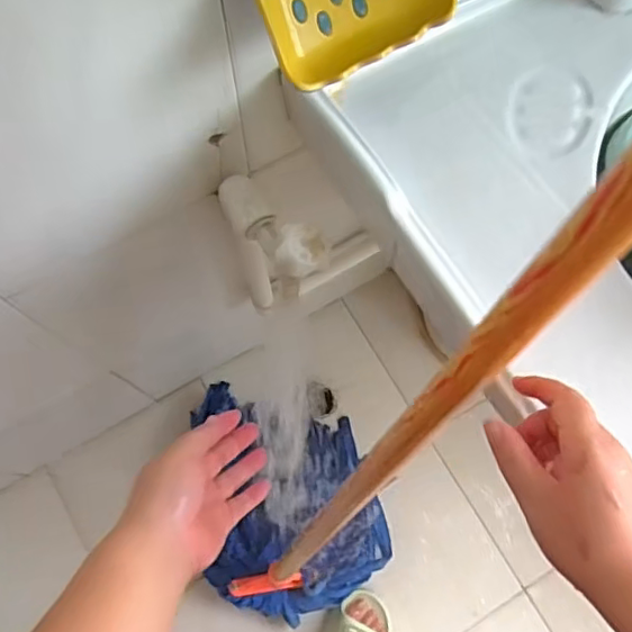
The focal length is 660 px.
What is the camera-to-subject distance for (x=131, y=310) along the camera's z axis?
0.872 metres

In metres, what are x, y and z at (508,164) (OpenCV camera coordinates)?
(0.151, -0.118, 0.518)

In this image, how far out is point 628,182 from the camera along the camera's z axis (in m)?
0.263

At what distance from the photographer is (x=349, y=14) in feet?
1.411

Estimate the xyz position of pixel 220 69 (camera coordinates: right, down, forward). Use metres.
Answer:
(-0.067, -0.174, 0.467)

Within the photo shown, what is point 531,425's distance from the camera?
1.352ft

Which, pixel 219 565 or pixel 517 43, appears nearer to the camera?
pixel 517 43

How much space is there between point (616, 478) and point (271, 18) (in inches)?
12.82

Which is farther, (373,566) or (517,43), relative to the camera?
(373,566)

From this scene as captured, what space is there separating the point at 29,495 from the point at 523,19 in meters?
1.053

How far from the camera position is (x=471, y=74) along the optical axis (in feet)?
1.771

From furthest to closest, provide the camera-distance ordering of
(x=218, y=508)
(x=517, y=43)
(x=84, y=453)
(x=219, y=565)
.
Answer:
(x=84, y=453), (x=219, y=565), (x=517, y=43), (x=218, y=508)

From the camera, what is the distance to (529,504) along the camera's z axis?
368mm

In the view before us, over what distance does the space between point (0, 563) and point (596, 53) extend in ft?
3.801

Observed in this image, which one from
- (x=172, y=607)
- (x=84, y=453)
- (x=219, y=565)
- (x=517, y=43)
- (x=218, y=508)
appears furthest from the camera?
(x=84, y=453)

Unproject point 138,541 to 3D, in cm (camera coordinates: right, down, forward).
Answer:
(-10.4, 13.3, 39.0)

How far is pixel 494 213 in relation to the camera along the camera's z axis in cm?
50.9

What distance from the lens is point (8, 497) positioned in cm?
114.1

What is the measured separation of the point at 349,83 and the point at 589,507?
1.159 feet

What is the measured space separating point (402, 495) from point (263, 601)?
297 millimetres

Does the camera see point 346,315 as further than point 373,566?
Yes

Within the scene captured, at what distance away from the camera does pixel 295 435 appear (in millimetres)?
803

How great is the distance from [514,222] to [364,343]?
0.763 meters
